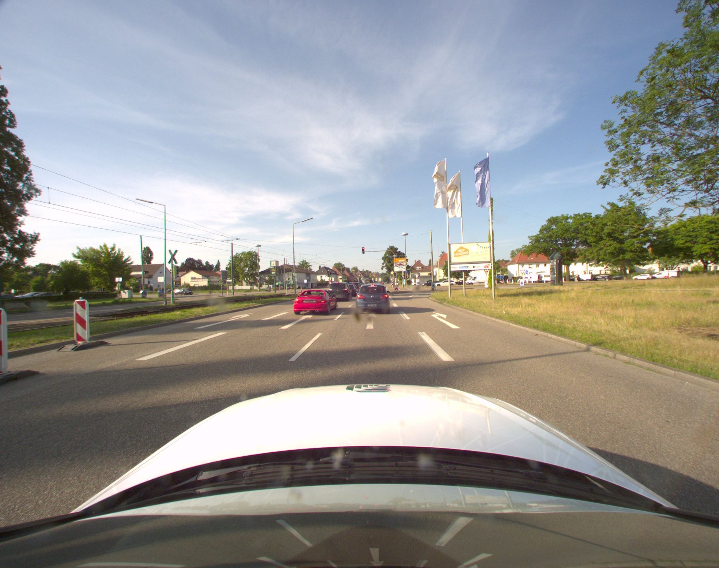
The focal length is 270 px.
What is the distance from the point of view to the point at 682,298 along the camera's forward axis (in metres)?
14.3

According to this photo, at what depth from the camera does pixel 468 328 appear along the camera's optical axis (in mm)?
8818

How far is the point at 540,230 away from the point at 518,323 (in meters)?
56.2

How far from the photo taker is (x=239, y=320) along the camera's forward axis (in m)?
11.3

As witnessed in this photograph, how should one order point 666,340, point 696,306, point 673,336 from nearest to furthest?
1. point 666,340
2. point 673,336
3. point 696,306

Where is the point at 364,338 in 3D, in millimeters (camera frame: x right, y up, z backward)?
(-12, -1545, -7489)

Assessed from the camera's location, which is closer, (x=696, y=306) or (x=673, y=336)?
(x=673, y=336)

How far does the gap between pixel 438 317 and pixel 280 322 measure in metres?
6.52

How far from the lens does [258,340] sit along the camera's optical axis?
23.7ft

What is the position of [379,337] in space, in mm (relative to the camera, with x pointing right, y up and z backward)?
(399, -1502, -7405)

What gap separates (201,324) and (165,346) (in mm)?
3824

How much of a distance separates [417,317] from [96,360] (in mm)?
9881

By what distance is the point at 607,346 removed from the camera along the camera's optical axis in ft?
19.0

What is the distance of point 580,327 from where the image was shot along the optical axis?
7654mm

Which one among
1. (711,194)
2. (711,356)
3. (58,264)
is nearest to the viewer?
(711,356)

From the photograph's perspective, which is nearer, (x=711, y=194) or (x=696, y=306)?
(x=711, y=194)

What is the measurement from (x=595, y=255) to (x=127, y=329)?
53775 mm

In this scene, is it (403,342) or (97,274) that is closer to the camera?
(403,342)

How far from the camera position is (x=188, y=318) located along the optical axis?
37.2ft

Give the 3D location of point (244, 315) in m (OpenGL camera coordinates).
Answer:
(-5.95, -1.60, -13.30)

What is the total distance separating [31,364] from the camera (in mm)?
4558

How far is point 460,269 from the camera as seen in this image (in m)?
21.0

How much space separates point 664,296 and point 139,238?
6738 cm
